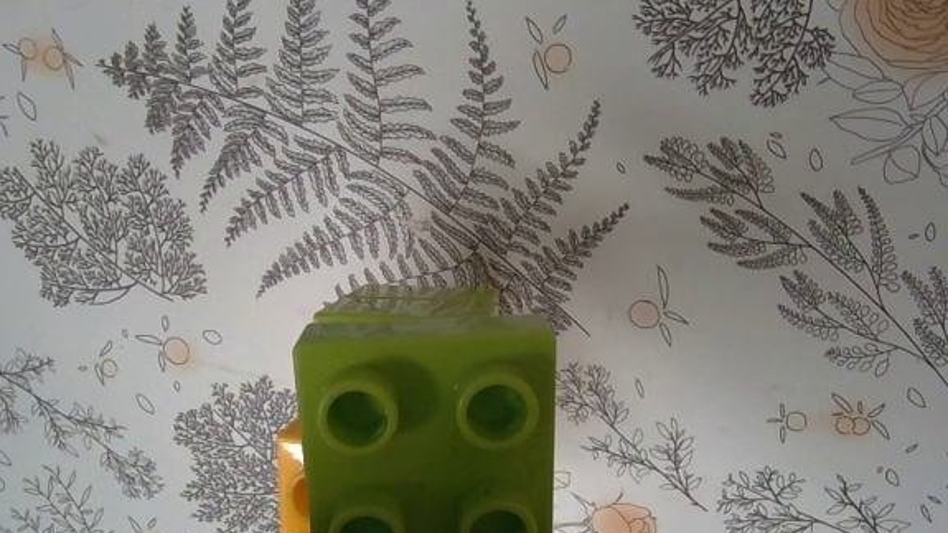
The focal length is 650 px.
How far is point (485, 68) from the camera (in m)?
0.174
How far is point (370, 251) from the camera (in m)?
0.190
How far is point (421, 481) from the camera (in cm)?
8.0
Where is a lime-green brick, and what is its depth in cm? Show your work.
Pixel: (429, 416)
Endpoints: (312, 518), (551, 518)
Size in the image = 551 − 312 = 239 px
Actual size ≈ 3.1 cm
Depth = focal length × actual size / size in the image = 650 × 3.1 / 239 = 8.4 cm
